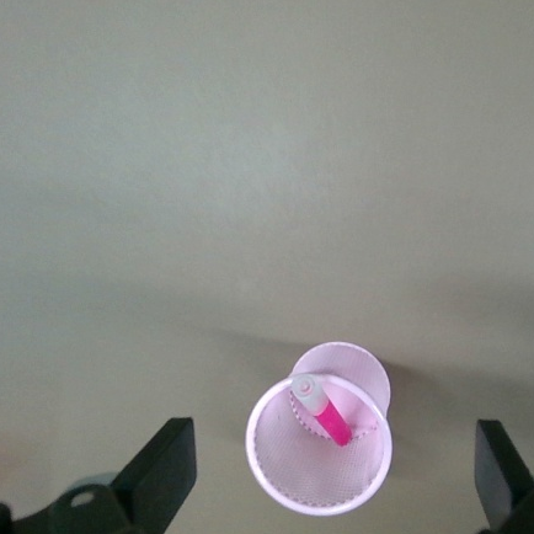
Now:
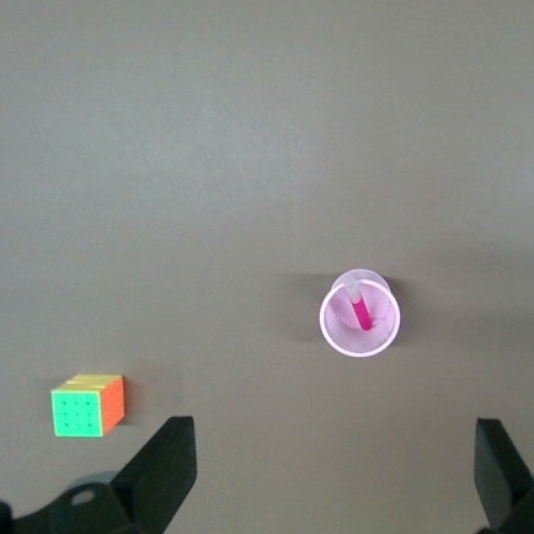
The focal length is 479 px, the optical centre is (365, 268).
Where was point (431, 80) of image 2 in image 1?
[504, 51]
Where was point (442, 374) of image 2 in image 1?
[458, 533]
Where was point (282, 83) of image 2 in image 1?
[262, 30]
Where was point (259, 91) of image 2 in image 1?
[224, 40]
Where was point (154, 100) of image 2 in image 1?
[65, 36]
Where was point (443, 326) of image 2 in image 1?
[470, 457]
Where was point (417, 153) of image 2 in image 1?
[466, 168]
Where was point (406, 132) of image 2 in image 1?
[452, 131]
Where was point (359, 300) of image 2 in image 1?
[327, 409]
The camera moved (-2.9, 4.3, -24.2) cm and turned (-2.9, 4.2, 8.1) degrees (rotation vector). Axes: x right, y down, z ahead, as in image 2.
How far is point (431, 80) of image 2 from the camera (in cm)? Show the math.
Match in image 1: (504, 51)
Lens distortion: small
Corrected for the turn = (504, 51) rotated by (2.9, -4.2, -8.1) degrees = (436, 10)
Parallax in y = 10 − 80 = -70 px
Pixels from centre = 10 − 268 = -258 px
Depth = (focal length × move down − pixels from centre × move ahead) / parallax = (479 × 4.3 − (-258) × (-24.2)) / (-70) = (2059.7 − 6243.6) / (-70) = -4183.9 / (-70) = 59.8 cm
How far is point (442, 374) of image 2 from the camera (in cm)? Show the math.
Match in image 1: (458, 533)
Lens distortion: small
Corrected for the turn = (458, 533) rotated by (2.9, -4.2, -8.1) degrees = (453, 486)
Parallax in y = 486 − 374 = 112 px
Pixels from centre = 486 − 268 = 218 px
Depth = (focal length × move down − pixels from centre × move ahead) / parallax = (479 × 4.3 − 218 × (-24.2)) / 112 = (2059.7 − (-5275.6)) / 112 = 7335.3 / 112 = 65.5 cm
